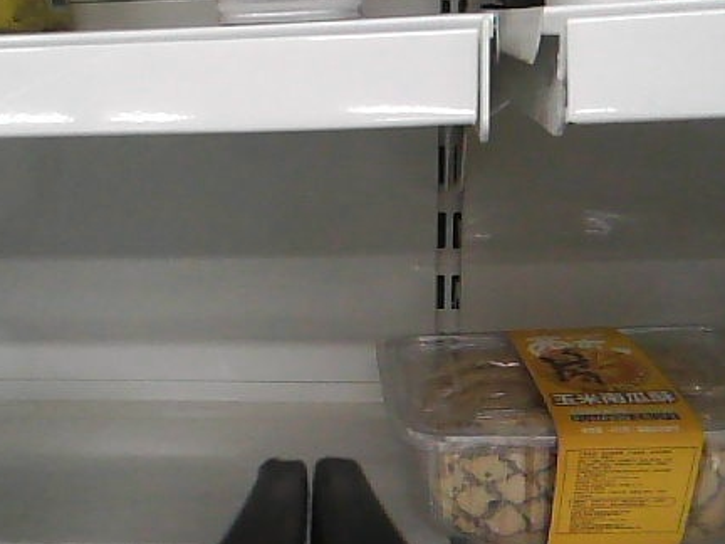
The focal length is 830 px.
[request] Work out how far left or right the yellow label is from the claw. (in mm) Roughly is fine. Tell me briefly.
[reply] 140 millimeters to the right, roughly.
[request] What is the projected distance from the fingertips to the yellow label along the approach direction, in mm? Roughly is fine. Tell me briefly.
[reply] Looks like 272 millimeters.
